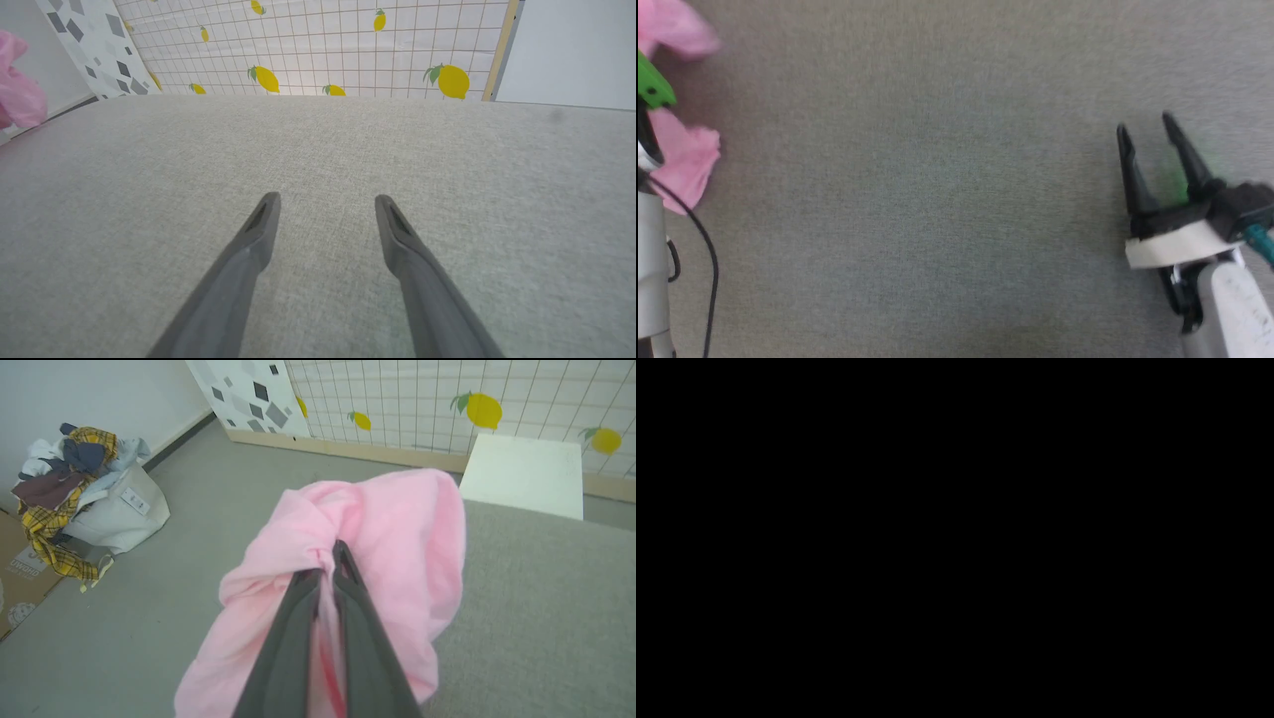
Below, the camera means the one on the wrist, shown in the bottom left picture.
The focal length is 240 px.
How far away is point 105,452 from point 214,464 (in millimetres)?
506

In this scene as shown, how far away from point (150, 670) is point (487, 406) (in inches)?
43.59

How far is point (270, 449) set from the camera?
3.858ft

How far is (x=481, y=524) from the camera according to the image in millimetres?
237

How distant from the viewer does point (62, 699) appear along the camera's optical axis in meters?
0.653

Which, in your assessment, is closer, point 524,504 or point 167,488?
point 524,504

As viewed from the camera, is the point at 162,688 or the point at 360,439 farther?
the point at 360,439

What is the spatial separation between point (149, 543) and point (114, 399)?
792 millimetres

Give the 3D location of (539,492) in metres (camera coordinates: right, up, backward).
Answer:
(0.451, 0.073, -0.474)

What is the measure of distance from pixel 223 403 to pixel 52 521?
0.769m

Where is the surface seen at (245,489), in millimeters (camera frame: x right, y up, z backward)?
(-303, 170, -1033)

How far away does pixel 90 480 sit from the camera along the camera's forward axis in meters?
0.787

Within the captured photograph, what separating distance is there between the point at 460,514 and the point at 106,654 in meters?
1.003

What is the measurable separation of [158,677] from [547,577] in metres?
0.825

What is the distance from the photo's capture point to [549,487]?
47.3cm

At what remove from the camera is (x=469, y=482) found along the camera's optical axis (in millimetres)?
542

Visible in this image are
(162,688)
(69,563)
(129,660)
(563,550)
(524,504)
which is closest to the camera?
(563,550)

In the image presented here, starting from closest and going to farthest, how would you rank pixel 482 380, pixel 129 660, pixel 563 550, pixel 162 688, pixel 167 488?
pixel 563 550, pixel 482 380, pixel 162 688, pixel 129 660, pixel 167 488

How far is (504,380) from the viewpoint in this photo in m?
0.512

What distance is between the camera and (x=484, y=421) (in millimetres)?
595

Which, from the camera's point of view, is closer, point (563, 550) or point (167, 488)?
point (563, 550)

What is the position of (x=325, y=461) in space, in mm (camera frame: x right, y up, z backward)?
(38, 280, -987)

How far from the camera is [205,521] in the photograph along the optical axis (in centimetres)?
97.6
